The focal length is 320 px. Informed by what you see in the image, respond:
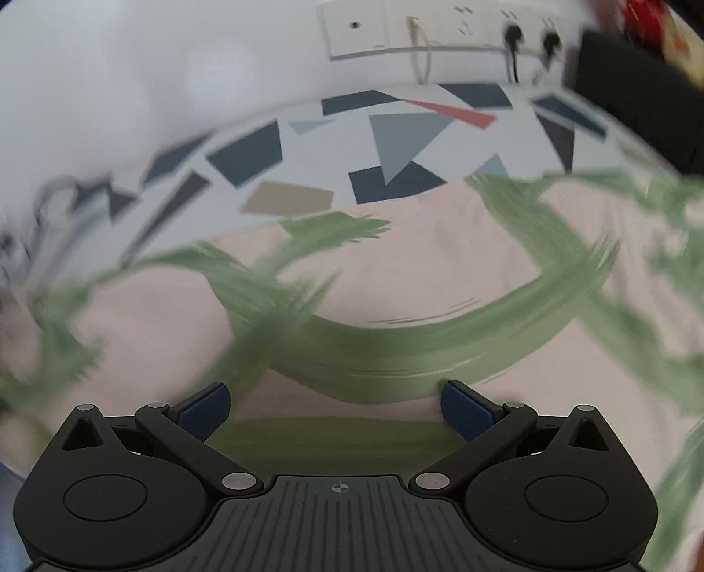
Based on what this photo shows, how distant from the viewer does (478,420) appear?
99 millimetres

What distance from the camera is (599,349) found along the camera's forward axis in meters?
0.142

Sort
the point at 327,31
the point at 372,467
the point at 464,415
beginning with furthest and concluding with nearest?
the point at 327,31
the point at 372,467
the point at 464,415

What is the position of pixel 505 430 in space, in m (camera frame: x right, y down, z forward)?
(0.045, 0.033, 0.074)

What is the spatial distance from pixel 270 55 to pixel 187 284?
0.366m

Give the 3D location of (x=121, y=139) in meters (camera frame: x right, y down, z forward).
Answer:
(-0.349, -0.271, 0.401)

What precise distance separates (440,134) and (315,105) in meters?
0.196

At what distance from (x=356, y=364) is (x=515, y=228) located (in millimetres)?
145

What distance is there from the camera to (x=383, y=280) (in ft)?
0.633

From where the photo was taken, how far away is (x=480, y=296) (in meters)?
0.176

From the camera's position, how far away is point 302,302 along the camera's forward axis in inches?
7.51

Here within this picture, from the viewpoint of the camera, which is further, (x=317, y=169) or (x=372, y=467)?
(x=317, y=169)

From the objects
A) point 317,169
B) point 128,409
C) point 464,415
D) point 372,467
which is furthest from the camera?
point 317,169

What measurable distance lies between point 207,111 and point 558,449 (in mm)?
538

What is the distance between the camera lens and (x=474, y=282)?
18.2cm

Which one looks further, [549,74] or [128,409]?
[549,74]

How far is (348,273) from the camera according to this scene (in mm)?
199

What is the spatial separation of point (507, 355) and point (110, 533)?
0.175 m

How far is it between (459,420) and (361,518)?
0.260 ft

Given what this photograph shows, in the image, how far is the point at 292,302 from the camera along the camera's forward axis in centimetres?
19.2

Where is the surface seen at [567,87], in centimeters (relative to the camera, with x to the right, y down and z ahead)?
(43.0, -40.5, 39.0)

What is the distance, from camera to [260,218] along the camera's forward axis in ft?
0.863
